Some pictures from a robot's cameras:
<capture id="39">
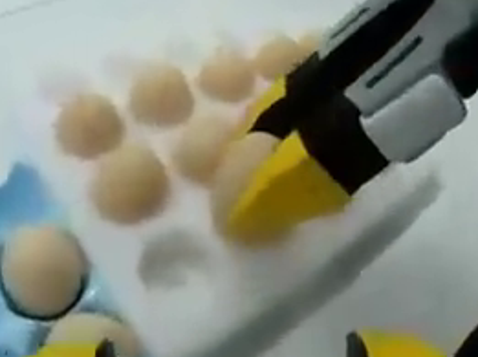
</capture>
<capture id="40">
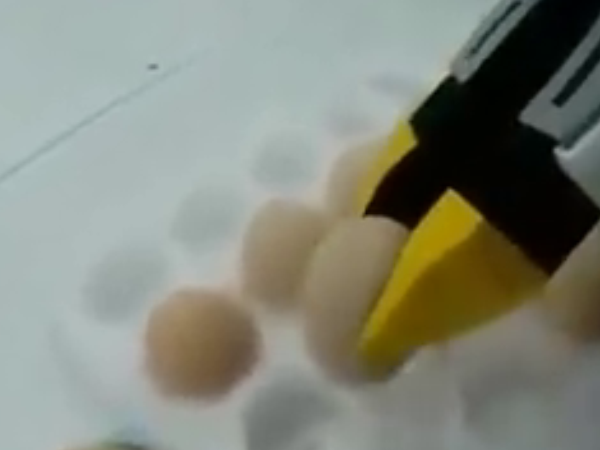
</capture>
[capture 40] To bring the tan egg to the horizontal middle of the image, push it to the right.
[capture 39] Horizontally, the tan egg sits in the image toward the left.
